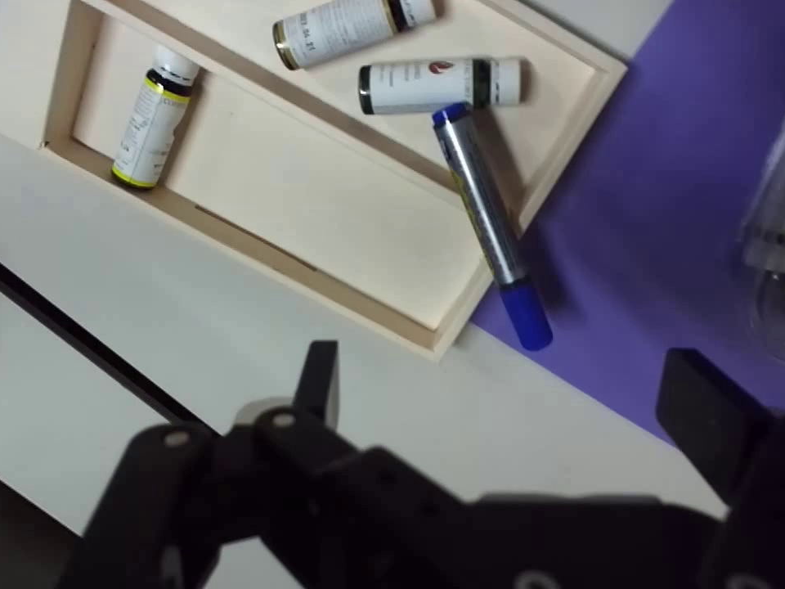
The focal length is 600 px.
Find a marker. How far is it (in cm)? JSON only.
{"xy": [482, 205], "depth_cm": 28.9}
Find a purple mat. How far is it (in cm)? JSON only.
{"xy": [617, 213], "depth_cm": 32.3}
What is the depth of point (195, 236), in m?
0.337
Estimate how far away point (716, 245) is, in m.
0.322
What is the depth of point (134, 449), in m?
0.104
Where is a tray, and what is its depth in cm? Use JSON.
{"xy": [305, 180], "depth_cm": 33.9}
